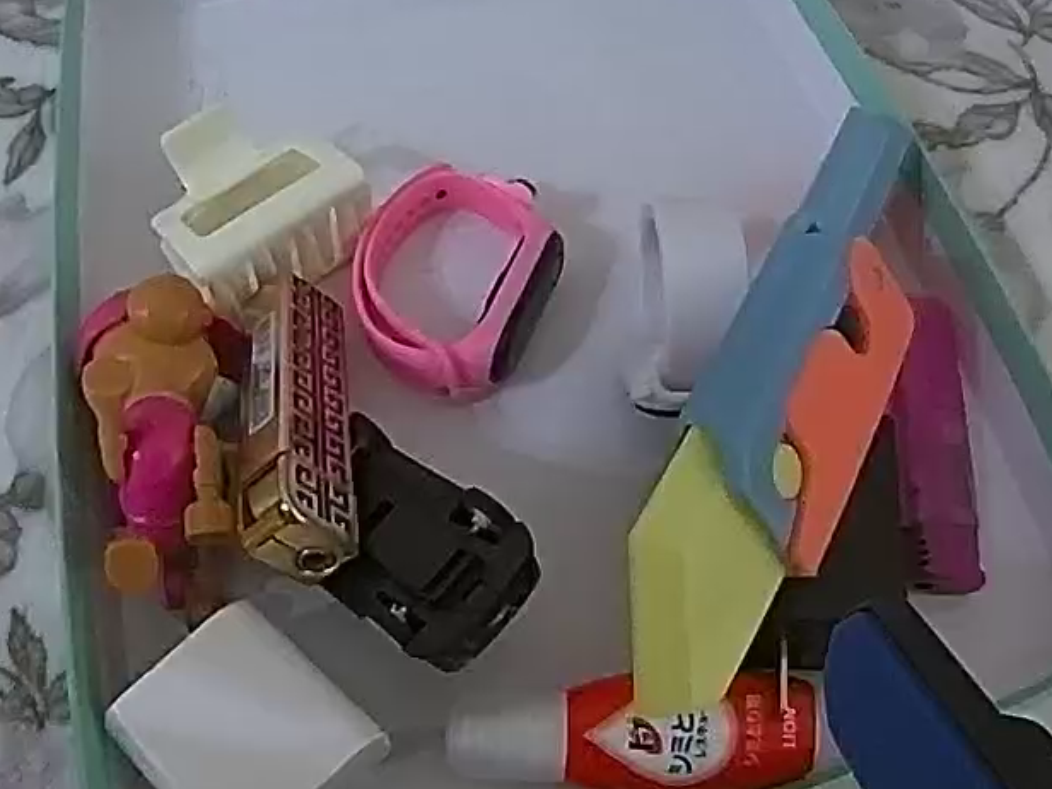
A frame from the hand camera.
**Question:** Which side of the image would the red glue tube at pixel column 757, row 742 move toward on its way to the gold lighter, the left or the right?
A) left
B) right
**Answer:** A) left

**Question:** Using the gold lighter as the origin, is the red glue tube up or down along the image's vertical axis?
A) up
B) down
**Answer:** B) down

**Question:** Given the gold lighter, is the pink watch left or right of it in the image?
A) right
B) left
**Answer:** A) right

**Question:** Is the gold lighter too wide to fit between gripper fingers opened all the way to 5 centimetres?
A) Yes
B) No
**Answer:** B) No

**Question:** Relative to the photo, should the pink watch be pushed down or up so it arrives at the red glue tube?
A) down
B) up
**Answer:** A) down

